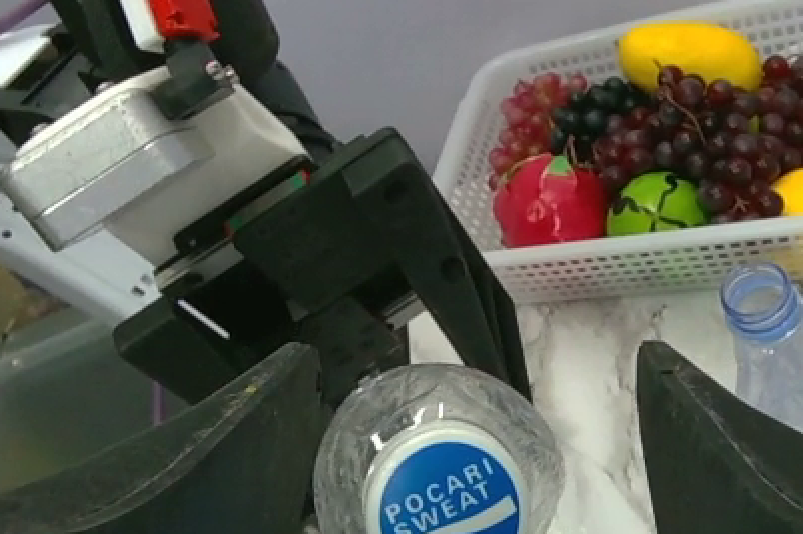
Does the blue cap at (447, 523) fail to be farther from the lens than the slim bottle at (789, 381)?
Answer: Yes.
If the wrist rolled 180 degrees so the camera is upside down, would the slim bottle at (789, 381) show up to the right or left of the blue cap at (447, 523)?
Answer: Left.
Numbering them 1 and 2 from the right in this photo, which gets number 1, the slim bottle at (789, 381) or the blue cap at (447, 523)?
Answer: The slim bottle.
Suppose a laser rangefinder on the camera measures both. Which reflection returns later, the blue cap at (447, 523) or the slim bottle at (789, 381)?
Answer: The slim bottle.
